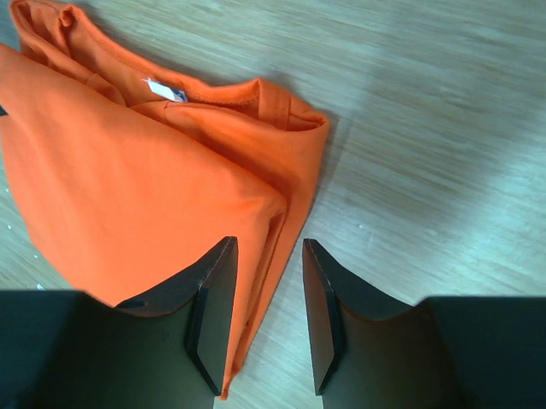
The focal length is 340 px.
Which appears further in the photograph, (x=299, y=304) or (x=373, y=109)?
(x=299, y=304)

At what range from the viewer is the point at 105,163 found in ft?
0.66

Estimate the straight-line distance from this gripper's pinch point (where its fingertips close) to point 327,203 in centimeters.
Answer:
4.4

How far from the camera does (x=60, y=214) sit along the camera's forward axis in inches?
9.60

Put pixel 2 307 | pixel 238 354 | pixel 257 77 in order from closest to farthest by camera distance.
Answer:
1. pixel 2 307
2. pixel 257 77
3. pixel 238 354

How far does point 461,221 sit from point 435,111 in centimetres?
5.0

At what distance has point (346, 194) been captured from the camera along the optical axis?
16.8cm

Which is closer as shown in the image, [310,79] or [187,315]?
[187,315]

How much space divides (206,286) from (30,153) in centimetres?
22.0

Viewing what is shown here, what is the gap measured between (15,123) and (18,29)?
61 millimetres

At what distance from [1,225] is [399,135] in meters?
0.43

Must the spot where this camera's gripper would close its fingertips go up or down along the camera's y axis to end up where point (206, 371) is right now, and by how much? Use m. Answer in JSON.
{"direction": "down", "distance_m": 0.024}

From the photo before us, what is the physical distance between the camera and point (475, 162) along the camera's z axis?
136 millimetres

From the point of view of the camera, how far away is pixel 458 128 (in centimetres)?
13.5

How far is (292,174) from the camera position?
0.535ft

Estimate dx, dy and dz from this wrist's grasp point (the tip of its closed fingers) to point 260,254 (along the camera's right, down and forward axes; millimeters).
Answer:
(-4, 9, 28)

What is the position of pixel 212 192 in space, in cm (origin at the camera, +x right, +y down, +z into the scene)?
(-3.2, -0.6, 17.5)

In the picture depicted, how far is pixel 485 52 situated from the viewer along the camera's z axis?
122 mm

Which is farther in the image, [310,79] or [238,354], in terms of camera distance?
[238,354]

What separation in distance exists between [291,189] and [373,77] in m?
0.06

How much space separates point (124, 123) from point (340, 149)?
12.0cm

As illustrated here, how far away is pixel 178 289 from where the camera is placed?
0.279 feet

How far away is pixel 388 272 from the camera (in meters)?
0.17

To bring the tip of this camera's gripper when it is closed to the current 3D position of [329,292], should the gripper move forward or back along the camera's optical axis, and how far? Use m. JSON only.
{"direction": "back", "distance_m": 0.065}

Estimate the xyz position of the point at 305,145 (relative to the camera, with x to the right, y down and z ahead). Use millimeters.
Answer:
(14, -27, 151)

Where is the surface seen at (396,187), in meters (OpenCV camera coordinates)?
(0.057, -0.008, 0.155)

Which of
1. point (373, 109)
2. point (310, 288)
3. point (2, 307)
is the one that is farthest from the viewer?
point (373, 109)
